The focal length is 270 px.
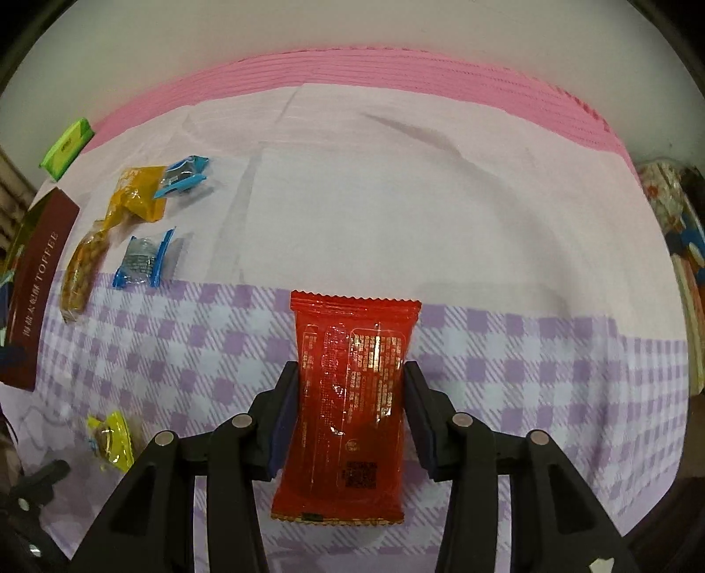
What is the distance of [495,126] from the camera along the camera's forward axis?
19.7 centimetres

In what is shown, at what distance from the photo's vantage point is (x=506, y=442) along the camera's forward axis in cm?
6.9

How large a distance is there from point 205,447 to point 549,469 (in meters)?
0.106

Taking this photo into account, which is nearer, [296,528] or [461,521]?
[461,521]

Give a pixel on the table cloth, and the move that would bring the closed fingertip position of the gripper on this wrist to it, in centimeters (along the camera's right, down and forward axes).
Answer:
[397, 185], offset (2.9, -11.2, 3.7)

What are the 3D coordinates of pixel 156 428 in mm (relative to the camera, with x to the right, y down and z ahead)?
(-116, 76, 117)

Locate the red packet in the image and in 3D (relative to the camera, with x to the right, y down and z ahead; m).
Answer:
(353,397), at (0.001, 0.041, 0.110)

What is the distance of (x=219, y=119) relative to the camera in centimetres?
21.4

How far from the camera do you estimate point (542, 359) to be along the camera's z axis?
125mm

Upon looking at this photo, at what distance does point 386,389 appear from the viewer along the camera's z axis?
11.1 centimetres

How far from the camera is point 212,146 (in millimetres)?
195

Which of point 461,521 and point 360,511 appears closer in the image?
point 461,521

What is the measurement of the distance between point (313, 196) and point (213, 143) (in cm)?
13.3

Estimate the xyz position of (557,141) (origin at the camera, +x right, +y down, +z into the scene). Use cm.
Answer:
(22.9, -17.6, 19.7)

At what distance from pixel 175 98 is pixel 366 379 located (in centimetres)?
46.3

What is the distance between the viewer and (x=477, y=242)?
15.1 centimetres

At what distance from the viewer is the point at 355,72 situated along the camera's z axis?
0.236 meters

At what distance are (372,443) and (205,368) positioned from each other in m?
0.095

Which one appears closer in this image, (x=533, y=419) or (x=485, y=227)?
(x=533, y=419)
